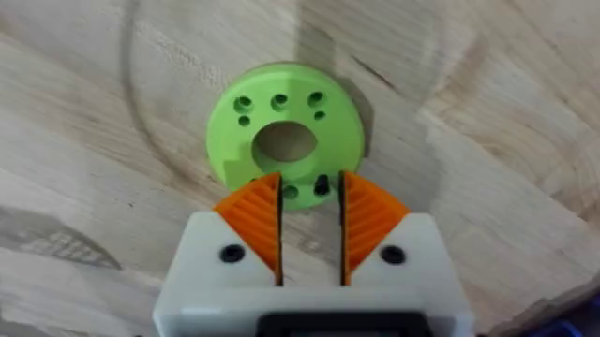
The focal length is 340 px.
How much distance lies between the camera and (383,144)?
0.695 ft

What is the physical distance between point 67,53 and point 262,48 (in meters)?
0.105

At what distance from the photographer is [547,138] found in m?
0.210

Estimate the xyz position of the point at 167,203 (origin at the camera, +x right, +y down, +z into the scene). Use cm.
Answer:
(-9.4, 2.8, 23.6)

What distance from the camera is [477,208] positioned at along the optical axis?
0.238m

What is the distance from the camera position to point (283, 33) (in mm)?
178

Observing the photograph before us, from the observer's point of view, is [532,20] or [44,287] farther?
[44,287]

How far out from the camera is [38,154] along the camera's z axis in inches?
8.51

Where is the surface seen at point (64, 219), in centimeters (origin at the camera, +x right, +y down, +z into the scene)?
(-17.1, 4.0, 24.4)

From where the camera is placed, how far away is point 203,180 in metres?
0.226

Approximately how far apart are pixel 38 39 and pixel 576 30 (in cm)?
28.0

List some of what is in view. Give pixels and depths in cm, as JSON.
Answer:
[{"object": "small dark screw", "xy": [322, 183], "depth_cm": 20.0}]

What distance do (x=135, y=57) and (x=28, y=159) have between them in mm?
106

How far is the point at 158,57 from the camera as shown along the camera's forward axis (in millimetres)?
184

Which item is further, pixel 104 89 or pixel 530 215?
pixel 530 215

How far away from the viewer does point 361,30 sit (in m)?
0.177

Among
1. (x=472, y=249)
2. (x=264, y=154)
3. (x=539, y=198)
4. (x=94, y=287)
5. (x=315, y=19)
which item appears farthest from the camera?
(x=94, y=287)

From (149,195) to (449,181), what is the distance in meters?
0.201
